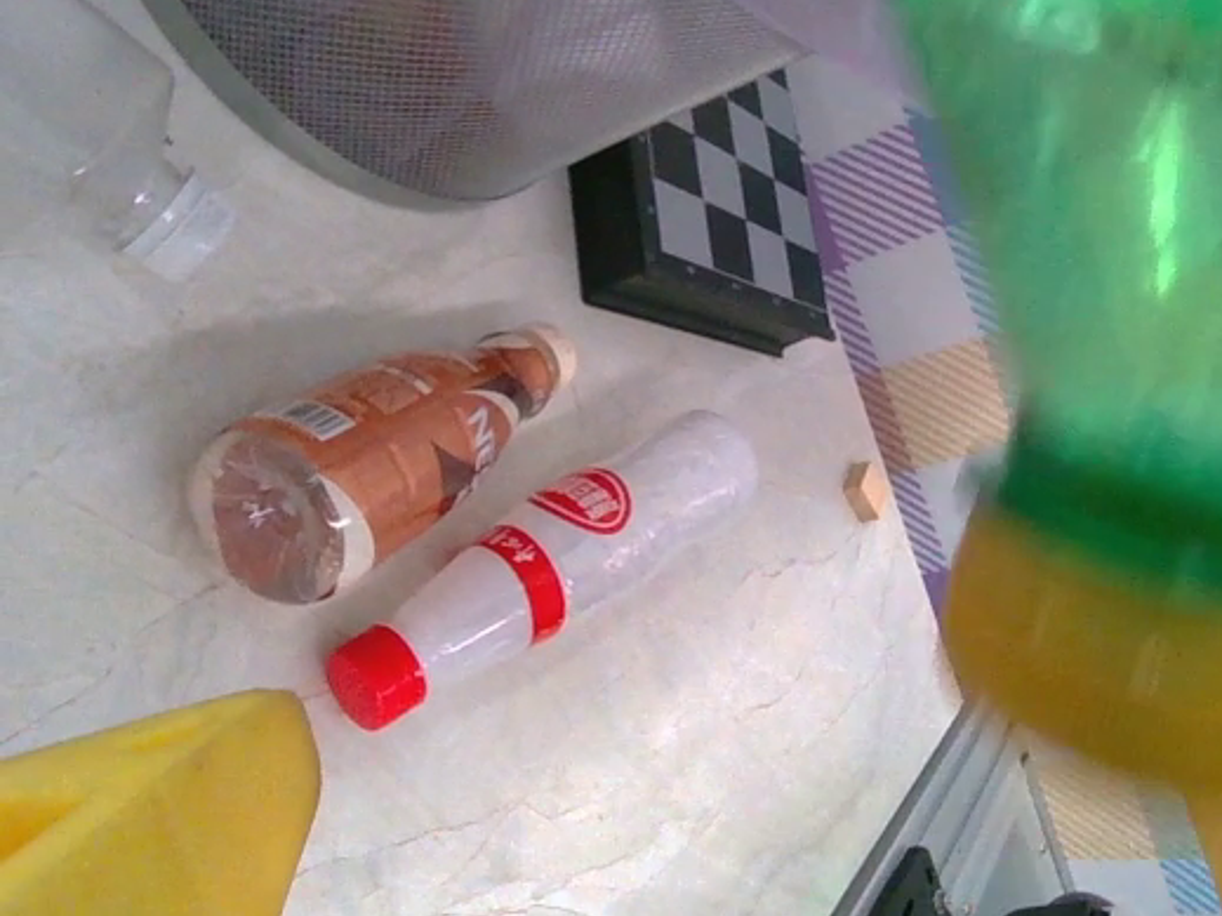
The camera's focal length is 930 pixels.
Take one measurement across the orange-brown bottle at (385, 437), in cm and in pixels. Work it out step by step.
Physical size ~ 5.2 cm
Edge pixels: (349, 376), (434, 522)
Size in pixels = sqrt((434 - 349)**2 + (522 - 376)**2) = 169 px
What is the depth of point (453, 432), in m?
0.30
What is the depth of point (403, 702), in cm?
29.4
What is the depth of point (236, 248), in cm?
31.7
